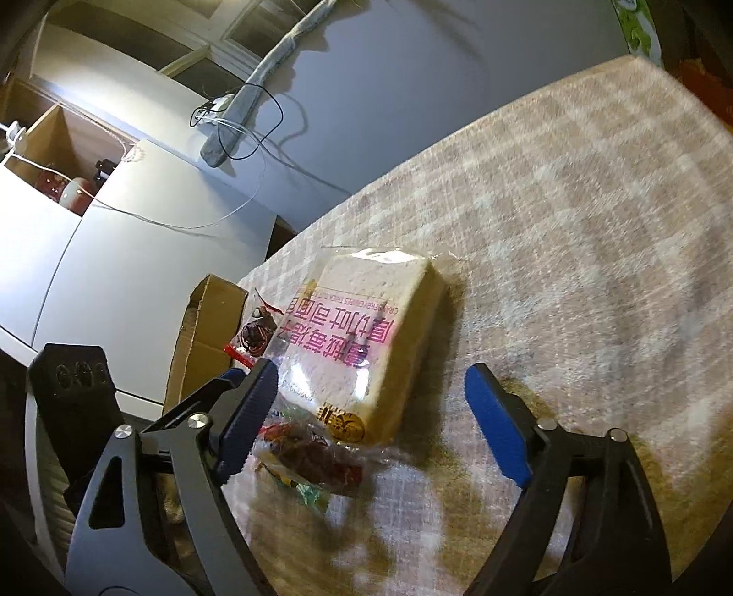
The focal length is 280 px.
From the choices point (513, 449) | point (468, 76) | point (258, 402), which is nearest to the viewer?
point (513, 449)

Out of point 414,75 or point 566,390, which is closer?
point 566,390

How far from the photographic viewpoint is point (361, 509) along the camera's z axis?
0.136 m

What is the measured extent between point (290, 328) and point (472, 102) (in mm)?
612

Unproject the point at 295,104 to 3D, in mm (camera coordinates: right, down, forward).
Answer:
(-164, -417, 526)

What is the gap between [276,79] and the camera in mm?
465

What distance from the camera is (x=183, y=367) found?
41.3 cm

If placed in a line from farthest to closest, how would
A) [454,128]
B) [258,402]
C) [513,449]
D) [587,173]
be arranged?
[454,128], [587,173], [258,402], [513,449]

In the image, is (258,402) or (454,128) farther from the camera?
(454,128)

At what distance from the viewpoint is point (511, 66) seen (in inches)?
15.55

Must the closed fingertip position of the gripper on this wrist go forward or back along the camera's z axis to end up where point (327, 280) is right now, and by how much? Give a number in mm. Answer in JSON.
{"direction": "forward", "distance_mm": 42}

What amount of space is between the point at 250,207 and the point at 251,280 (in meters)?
0.475

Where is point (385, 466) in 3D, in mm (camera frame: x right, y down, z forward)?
(10, 103, 140)

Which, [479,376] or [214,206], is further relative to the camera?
[214,206]

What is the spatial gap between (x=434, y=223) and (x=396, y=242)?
1.31 inches

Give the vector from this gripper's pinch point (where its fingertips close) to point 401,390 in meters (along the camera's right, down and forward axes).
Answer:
(0.015, 0.014, 0.004)

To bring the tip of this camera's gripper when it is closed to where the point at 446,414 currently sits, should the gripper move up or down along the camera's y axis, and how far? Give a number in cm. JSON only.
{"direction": "down", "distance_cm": 2.8}

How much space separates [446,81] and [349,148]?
288 millimetres

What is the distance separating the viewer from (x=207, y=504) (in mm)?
40

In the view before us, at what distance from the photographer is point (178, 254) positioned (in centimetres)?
56.2

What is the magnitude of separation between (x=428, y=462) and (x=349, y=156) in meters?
0.681

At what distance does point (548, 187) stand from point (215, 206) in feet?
2.537

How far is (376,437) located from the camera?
0.119m

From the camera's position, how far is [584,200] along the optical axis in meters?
0.115

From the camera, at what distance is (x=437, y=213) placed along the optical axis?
191mm

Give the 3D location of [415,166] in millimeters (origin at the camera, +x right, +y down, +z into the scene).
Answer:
(42, -108, 230)

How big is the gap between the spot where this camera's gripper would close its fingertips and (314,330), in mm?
44
